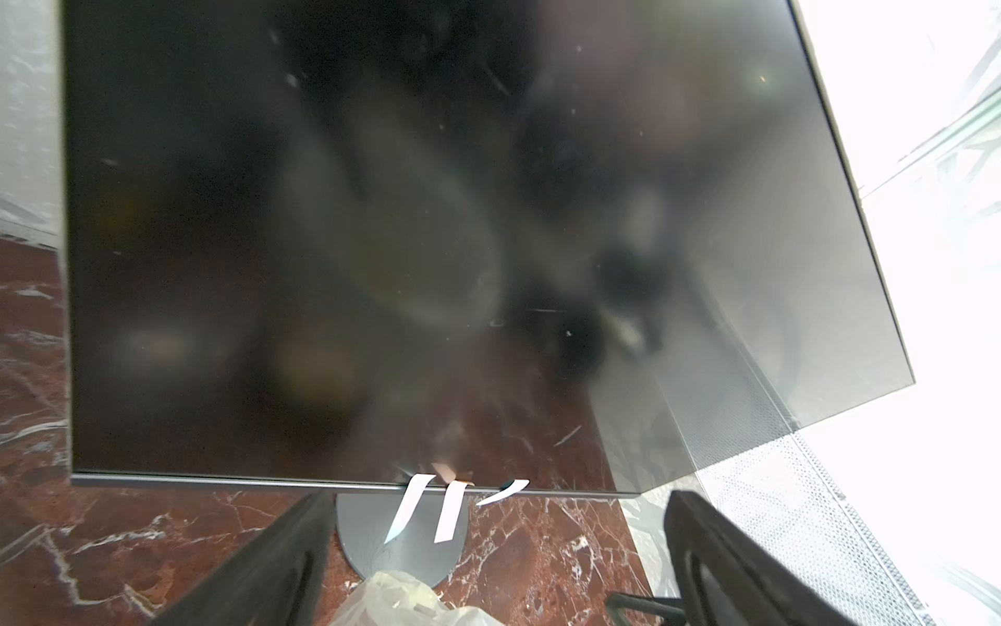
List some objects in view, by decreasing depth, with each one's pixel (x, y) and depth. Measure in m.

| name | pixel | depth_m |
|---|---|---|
| white paper strip | [451, 507] | 0.343 |
| white paper strip | [418, 483] | 0.308 |
| black computer monitor | [598, 248] | 0.142 |

